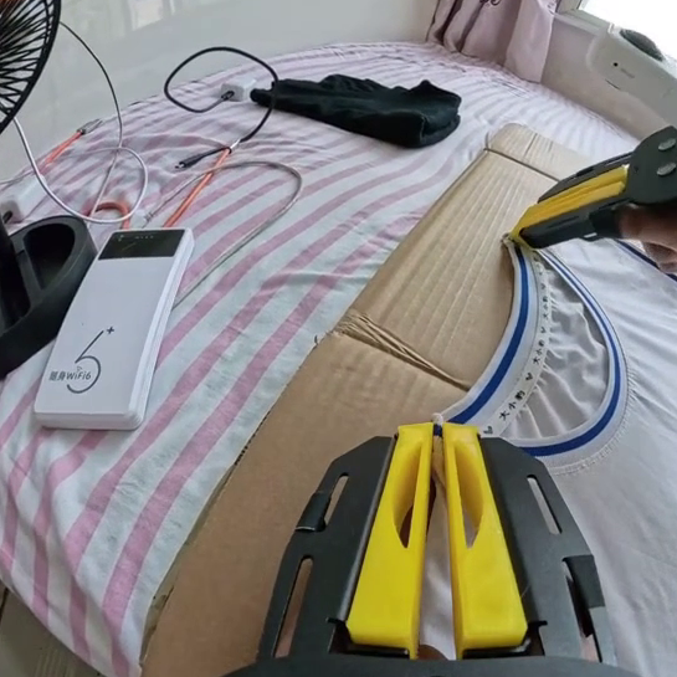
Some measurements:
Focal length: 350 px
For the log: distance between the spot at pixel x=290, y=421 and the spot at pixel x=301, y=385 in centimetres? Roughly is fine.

3

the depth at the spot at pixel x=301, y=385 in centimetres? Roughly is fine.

27

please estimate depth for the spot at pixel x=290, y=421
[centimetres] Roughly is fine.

25

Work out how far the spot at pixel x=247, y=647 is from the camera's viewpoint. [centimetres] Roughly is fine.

16

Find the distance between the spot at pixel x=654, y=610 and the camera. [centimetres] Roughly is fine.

14

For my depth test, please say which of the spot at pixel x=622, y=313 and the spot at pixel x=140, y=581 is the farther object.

spot at pixel x=622, y=313

